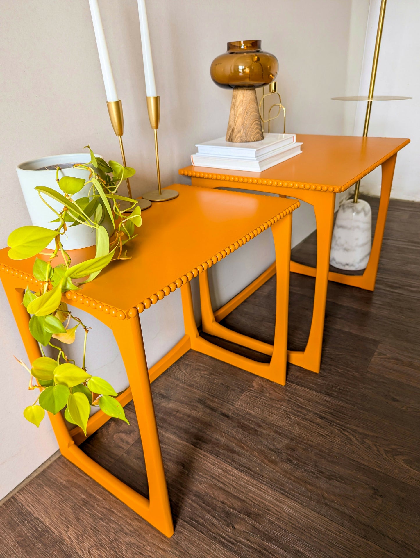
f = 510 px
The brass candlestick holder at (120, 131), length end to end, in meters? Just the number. 0.22
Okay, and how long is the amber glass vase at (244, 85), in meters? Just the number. 0.25
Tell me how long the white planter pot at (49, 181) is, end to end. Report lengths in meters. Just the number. 0.17
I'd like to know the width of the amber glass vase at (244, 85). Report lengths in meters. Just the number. 0.14
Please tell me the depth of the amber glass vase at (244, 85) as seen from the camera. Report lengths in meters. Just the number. 1.26
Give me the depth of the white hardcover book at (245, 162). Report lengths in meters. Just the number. 1.26
